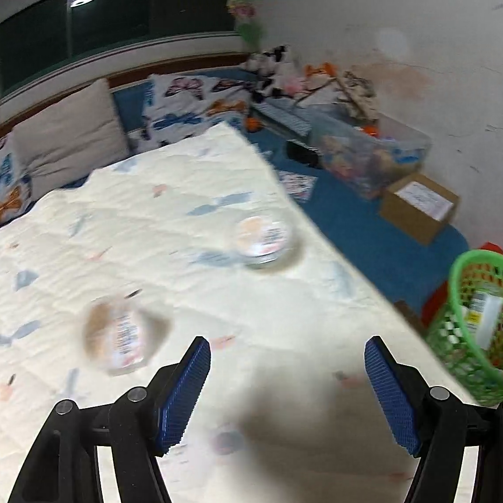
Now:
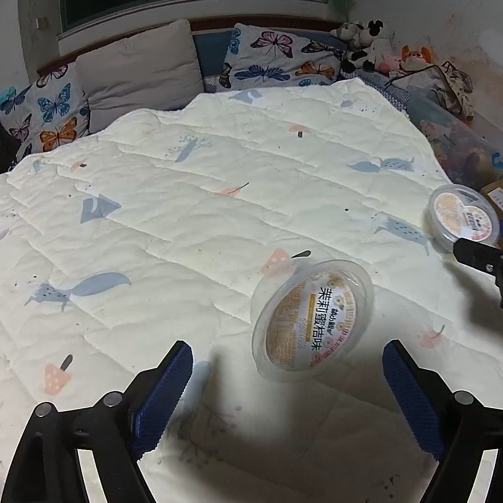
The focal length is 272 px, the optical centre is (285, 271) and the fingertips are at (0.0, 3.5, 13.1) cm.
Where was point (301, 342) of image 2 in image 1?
[112, 349]
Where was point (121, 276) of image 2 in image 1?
[38, 323]
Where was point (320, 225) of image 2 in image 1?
[152, 268]
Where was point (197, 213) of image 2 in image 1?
[77, 275]
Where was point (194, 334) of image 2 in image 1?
[72, 353]
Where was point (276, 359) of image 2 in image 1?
[96, 359]
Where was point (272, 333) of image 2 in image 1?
[89, 344]
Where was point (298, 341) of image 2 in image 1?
[111, 348]
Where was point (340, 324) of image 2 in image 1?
[138, 335]
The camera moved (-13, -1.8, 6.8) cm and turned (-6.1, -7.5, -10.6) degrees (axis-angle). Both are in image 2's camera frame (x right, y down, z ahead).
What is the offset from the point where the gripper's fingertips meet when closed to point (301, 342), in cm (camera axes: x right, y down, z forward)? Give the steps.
Match in image 1: (112, 349)
Lens distortion: too large to triangulate
Depth by eye ≈ 13.6 cm
Right of the camera = (x − centre x) × depth / focal length = (301 − 285) × 13.6 / 272 = 0.8 cm
Down from the camera = (y − centre y) × depth / focal length = (342 − 271) × 13.6 / 272 = 3.6 cm
From the fingertips = (right, down, depth) − fingertips = (0.8, 3.6, 13.6) − (0.0, 3.5, 13.1) = (0.8, 0.1, 0.5) cm
Is that point where the fingertips would close? yes
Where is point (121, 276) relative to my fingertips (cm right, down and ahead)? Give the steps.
Match in image 1: (38, 323)
Lens distortion: too large to triangulate
Depth by eye ≈ 17.0 cm
Right of the camera ≈ -11.7 cm
Down from the camera ≈ 0.4 cm
From the fingertips = (right, down, depth) − fingertips = (-11.7, 0.4, 17.0) − (0.0, 3.5, 13.1) = (-11.7, -3.1, 3.9) cm
Is that point where the fingertips would close? no
